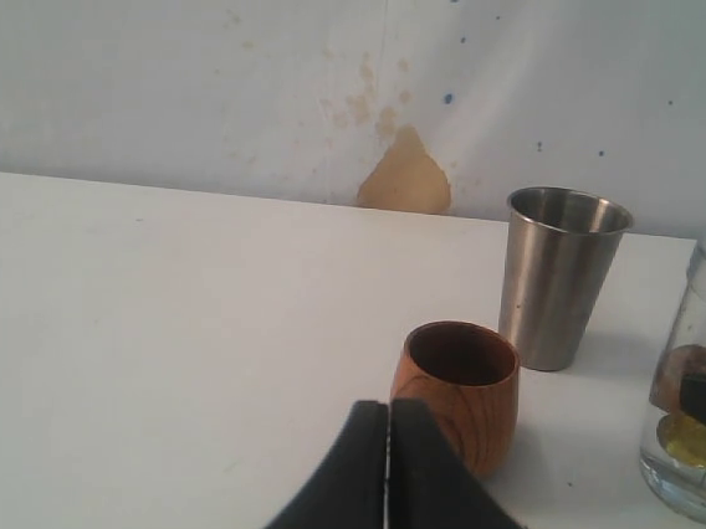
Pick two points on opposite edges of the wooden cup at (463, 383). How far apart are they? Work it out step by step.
True size ≈ 8.0 cm
Endpoints: (410, 333), (514, 430)
Size in pixels = √((514 − 410)² + (430 − 333)²) = 142 px
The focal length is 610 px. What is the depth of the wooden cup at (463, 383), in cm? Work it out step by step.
Distance = focal length × true size / size in pixels = 610 × 8.0 / 142 = 34.4 cm
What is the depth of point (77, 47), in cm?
67.7
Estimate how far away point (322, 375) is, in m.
0.45
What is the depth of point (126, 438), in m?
0.37
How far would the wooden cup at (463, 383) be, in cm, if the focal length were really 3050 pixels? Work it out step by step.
Distance = focal length × true size / size in pixels = 3050 × 8.0 / 142 = 171.8 cm
